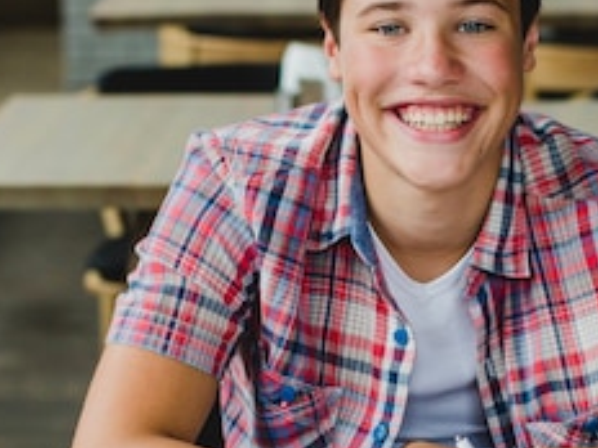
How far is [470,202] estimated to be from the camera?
1770mm

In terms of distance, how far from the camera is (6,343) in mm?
4731

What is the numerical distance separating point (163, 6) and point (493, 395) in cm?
318

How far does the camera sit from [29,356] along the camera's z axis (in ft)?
15.2

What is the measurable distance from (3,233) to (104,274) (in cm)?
273

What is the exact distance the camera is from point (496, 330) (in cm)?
180

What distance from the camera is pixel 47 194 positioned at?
115 inches

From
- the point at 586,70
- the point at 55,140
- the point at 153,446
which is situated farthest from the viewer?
the point at 586,70

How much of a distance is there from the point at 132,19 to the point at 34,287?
98 centimetres

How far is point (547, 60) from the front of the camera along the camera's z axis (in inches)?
158

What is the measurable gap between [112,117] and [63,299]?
1.80 metres

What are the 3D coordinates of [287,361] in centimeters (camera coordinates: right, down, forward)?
(-1, 13, 181)

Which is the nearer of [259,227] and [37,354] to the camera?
[259,227]

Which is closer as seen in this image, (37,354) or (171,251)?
(171,251)

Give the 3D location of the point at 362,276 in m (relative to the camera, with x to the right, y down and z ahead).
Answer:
(0.06, 0.05, 1.79)

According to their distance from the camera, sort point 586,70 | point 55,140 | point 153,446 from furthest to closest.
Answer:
point 586,70, point 55,140, point 153,446

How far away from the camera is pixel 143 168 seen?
3.02 meters

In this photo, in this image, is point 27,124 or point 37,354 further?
point 37,354

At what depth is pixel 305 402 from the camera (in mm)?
1812

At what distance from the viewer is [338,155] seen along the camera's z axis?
1.82 metres

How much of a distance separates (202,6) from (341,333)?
3.15 metres

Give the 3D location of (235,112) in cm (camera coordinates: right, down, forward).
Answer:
(-12, -21, 345)

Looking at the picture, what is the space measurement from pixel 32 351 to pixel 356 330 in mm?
2977
